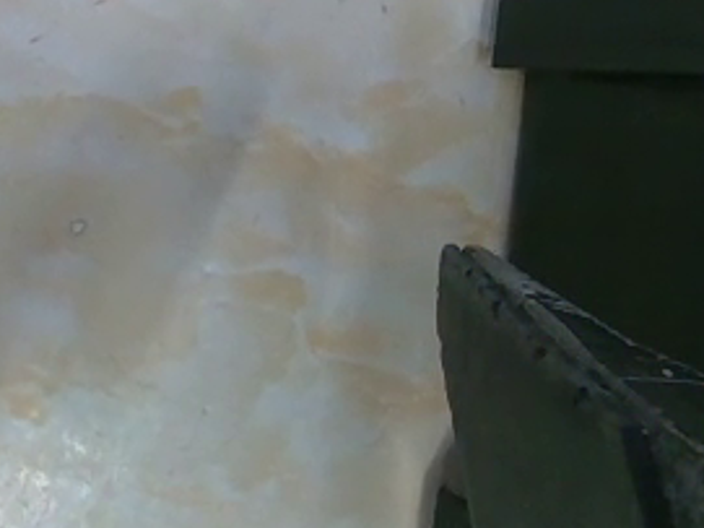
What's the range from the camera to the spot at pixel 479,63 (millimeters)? 206
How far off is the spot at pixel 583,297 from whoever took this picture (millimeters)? 192
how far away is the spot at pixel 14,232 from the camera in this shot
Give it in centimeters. 16.7
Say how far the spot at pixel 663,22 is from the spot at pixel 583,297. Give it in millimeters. 46
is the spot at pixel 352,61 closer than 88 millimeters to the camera No.
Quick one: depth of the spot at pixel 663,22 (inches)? 6.8
